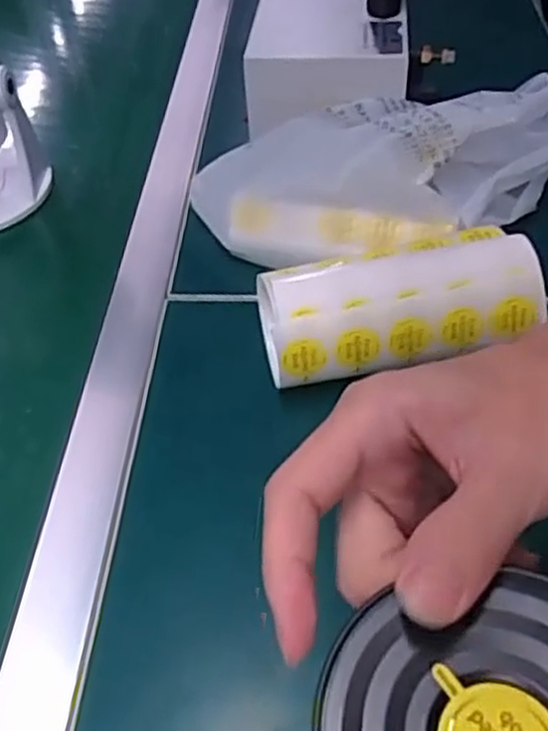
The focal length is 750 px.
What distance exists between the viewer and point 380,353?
453 millimetres

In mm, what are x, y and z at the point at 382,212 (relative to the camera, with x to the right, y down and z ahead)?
(78, -111, 533)

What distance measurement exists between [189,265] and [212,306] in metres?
0.04

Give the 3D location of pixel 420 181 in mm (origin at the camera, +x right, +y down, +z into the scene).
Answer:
(104, -131, 523)

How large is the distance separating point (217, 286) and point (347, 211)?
0.11m

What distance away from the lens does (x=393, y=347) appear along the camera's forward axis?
0.45 m

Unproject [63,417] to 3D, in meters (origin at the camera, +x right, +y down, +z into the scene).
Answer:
(-0.134, 0.031, 0.477)

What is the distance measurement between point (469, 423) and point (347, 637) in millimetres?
72

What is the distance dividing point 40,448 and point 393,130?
0.31 m

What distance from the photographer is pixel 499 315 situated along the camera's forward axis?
1.478 ft

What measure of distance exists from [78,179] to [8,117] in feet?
0.31

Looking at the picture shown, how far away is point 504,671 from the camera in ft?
0.66

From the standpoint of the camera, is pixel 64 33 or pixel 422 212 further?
pixel 64 33

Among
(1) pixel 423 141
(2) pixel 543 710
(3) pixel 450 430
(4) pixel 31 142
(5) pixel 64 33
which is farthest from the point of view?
(5) pixel 64 33

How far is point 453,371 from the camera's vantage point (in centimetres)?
24.9

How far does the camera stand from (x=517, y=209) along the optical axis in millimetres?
559

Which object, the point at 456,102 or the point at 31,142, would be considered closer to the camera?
the point at 456,102

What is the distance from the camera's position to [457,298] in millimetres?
444

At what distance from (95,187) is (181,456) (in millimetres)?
276

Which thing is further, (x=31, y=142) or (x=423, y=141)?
(x=31, y=142)

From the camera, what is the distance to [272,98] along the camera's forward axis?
1.850 feet

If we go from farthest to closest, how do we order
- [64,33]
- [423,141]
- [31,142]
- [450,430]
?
1. [64,33]
2. [31,142]
3. [423,141]
4. [450,430]

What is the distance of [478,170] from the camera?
1.823 ft
